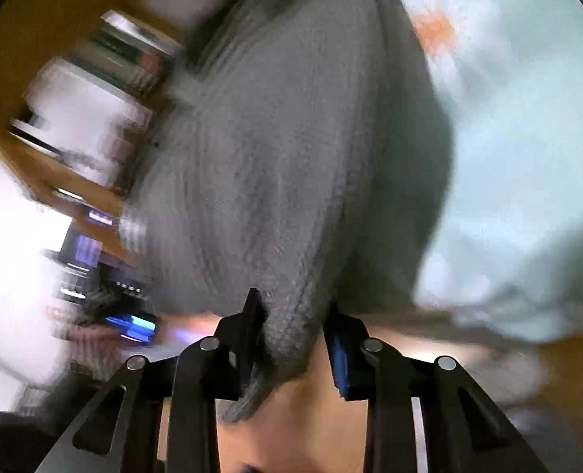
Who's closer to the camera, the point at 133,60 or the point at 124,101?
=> The point at 133,60.
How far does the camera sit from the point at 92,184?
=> About 76 centimeters.
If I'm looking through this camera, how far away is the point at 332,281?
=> About 10 centimeters.
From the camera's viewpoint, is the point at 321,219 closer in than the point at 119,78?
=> Yes.
